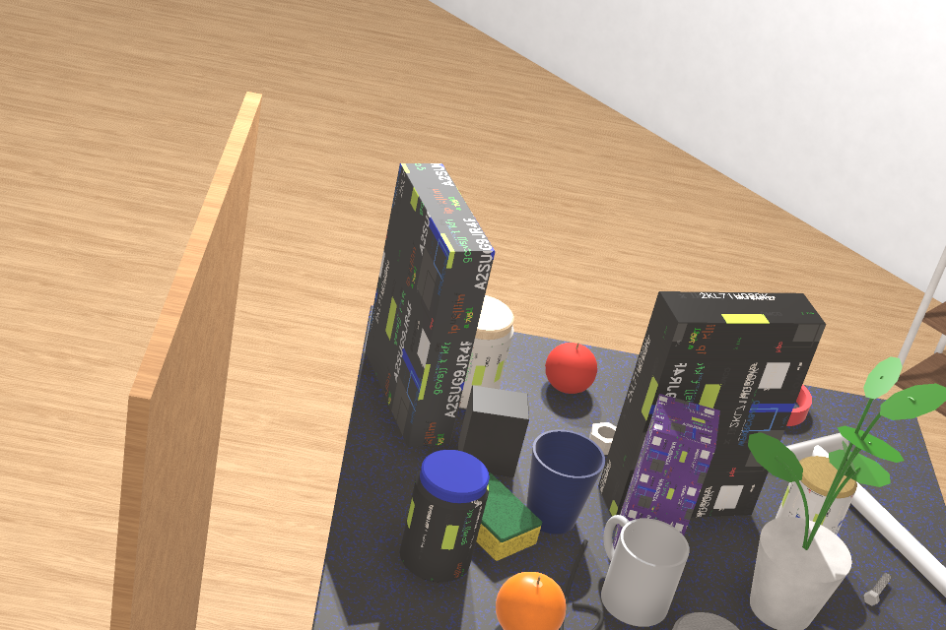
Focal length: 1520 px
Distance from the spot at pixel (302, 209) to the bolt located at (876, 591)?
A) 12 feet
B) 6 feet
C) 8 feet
C
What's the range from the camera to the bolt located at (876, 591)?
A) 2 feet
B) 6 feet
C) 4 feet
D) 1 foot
B
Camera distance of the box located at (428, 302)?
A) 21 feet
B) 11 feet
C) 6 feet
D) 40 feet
C
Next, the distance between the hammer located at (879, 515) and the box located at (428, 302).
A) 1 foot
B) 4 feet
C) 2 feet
C
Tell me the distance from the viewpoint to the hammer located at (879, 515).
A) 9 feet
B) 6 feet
B
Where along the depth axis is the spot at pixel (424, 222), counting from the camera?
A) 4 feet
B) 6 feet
B
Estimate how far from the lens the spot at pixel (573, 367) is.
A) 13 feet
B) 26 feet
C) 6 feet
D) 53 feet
C
